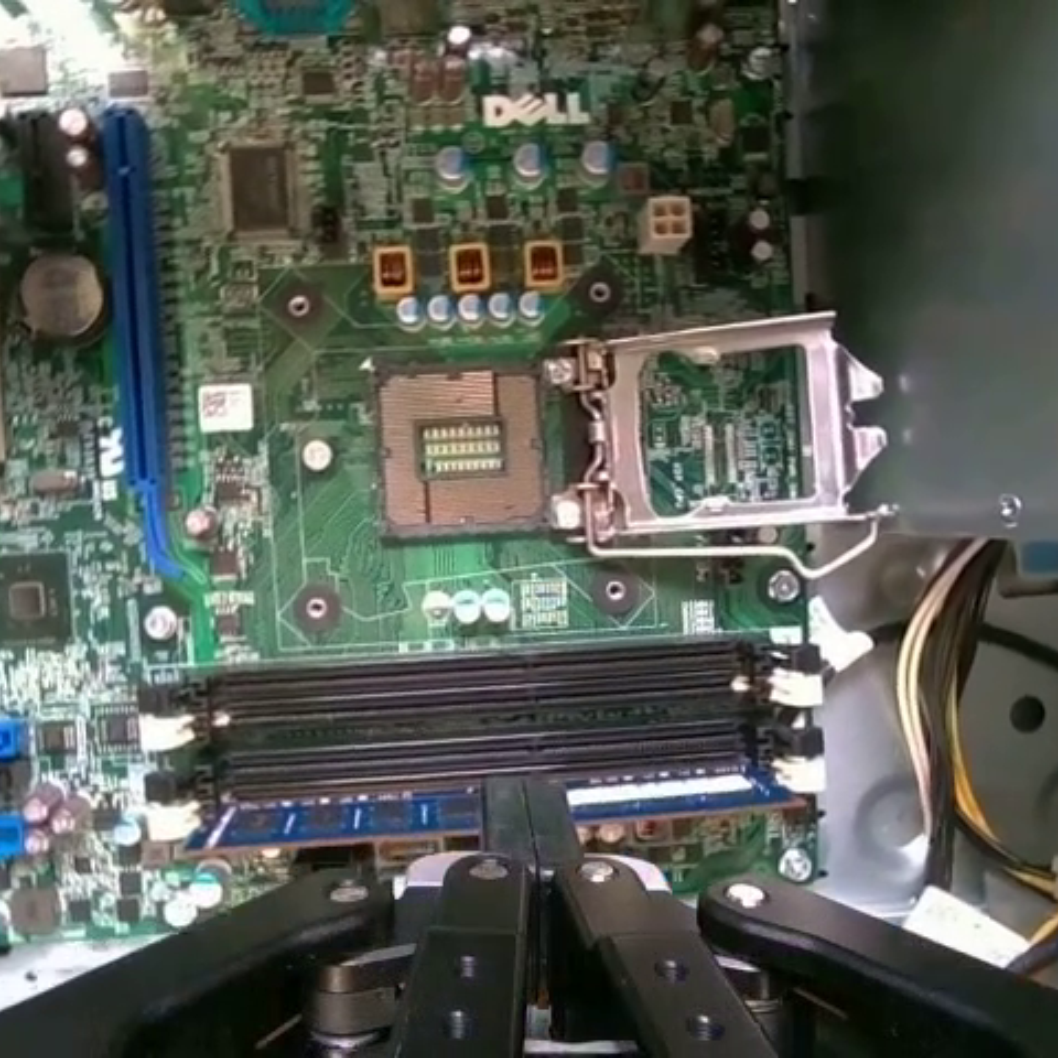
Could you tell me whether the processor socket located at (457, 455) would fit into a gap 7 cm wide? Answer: yes
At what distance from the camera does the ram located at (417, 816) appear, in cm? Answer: In camera coordinates, the ram located at (417, 816) has a depth of 20 cm.
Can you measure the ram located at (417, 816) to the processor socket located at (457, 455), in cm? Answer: Taking depth into account, the ram located at (417, 816) and the processor socket located at (457, 455) are 9 cm apart.
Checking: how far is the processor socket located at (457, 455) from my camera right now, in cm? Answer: Along the camera's viewing axis, the processor socket located at (457, 455) is 22 cm out.
